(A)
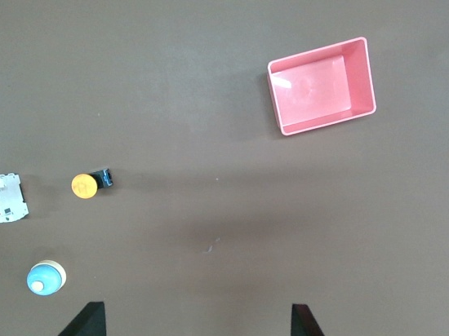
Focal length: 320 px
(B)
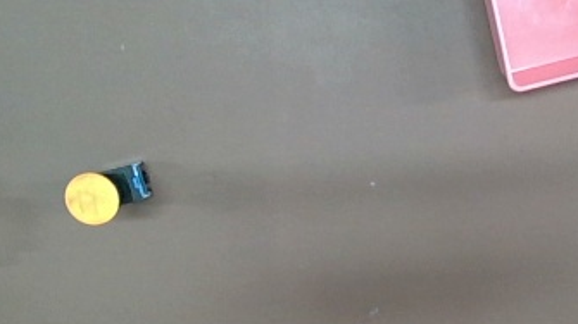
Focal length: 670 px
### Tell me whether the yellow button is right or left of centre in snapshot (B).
left

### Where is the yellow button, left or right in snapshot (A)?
left

